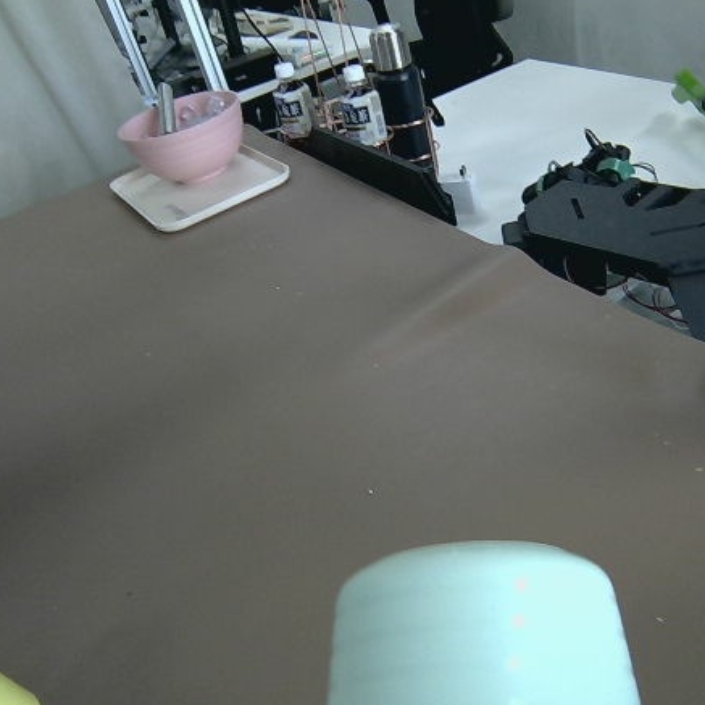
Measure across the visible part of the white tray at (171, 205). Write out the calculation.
Real size ≈ 25.7 cm
Opposite edges: (130, 205), (288, 171)
Size in pixels = √((288 - 130)² + (205 - 171)²) = 162 px
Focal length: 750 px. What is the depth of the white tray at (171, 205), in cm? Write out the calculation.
Depth = focal length × real size / size in pixels = 750 × 25.7 / 162 = 119.0 cm
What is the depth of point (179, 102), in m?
1.24
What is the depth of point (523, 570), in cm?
12.7
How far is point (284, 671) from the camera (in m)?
0.47
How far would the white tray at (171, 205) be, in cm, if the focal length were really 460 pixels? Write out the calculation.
Depth = focal length × real size / size in pixels = 460 × 25.7 / 162 = 73.0 cm
